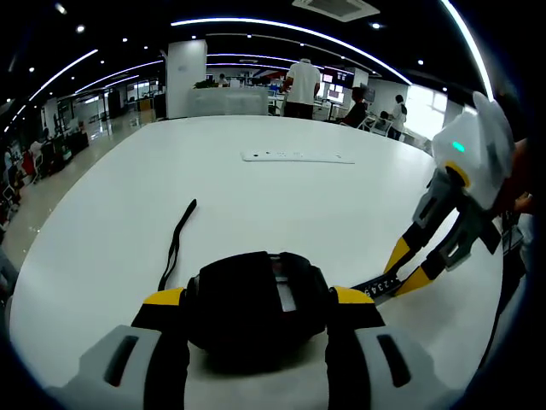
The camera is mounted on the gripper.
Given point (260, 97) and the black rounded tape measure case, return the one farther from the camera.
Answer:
point (260, 97)
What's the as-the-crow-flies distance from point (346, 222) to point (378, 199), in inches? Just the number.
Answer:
5.1
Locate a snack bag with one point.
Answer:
No snack bag visible.
